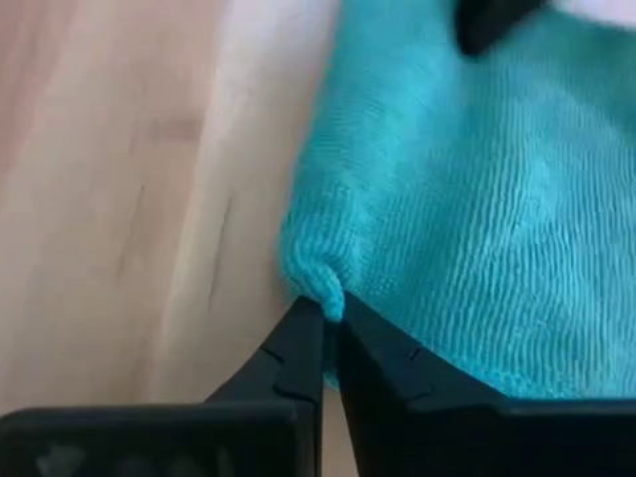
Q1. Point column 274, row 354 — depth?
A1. ~2.8 in.

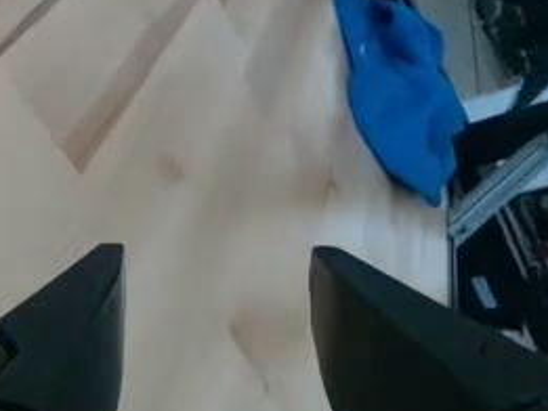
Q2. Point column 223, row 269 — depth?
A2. ~10.4 in.

